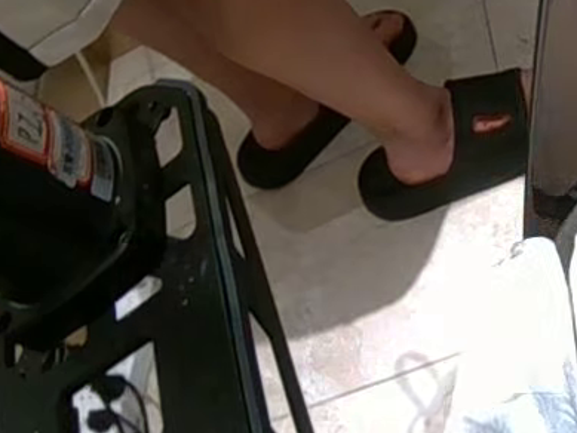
how far is it the surface at [390, 307] to the surface at [307, 57]
Measure in centimeters. No need to be exact. roughly 33 cm
Which one is less deep in the scene, the surface at [307, 57] or the surface at [298, 166]? the surface at [307, 57]
distance camera the surface at [390, 307]
Measure in centimeters. No need to be exact. roughly 121 cm
What's the range from the camera to the surface at [321, 174], in centimeters? No need to be exact. roughly 142 cm
Let me know the depth of the surface at [405, 100]. Measure in centimeters. No need to be exact. roughly 117 cm
Camera-to-surface at [377, 169] range, in centimeters? No need to be exact. roughly 129 cm
